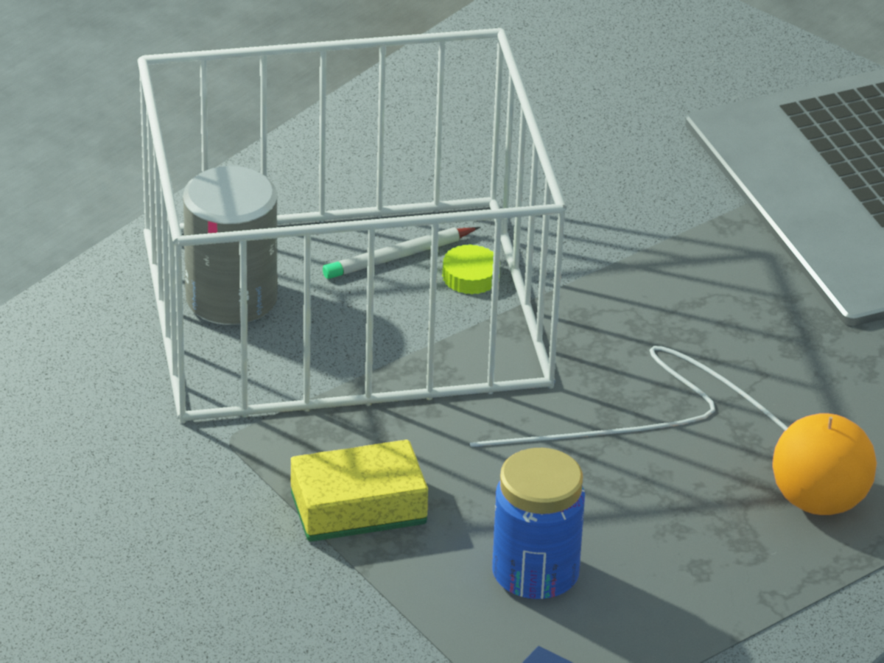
Tell me the distance from the viewpoint to the marker at (395, 252). (in centimetres)

274

Need depth of the spot at pixel (790, 659) from the camera. (in centimetres)

240

Judge whether the jar at (538, 524) lies more than 200 centimetres away from the camera. Answer yes or no.

Yes.

how far away is the cap at (468, 269) from the camera in this shot
(in centimetres)

272

Please tell me the depth of the spot at pixel (339, 470) as seen from the camera. (in centimetres)

249

How much distance separates the camera from the spot at pixel (877, 649), in centimetres?

241

